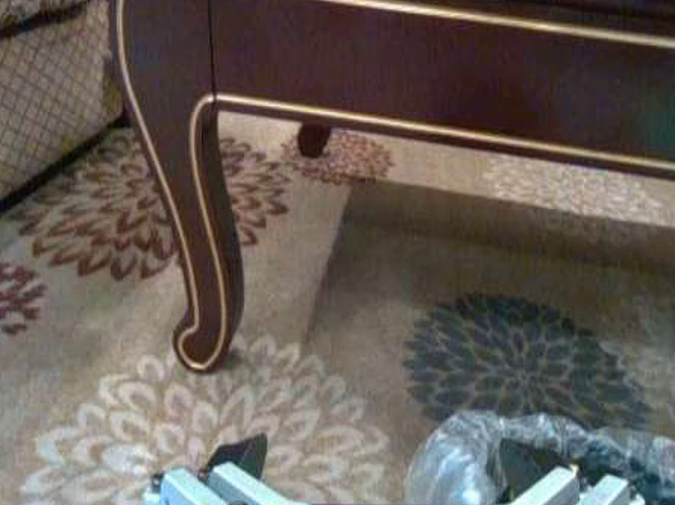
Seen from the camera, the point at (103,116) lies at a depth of 1270 millimetres.
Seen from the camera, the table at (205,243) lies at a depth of 701 millimetres.
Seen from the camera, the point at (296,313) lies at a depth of 869 millimetres.
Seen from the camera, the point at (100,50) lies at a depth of 1212 millimetres.
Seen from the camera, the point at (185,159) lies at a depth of 660 millimetres.
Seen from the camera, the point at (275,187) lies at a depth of 1210 millimetres.
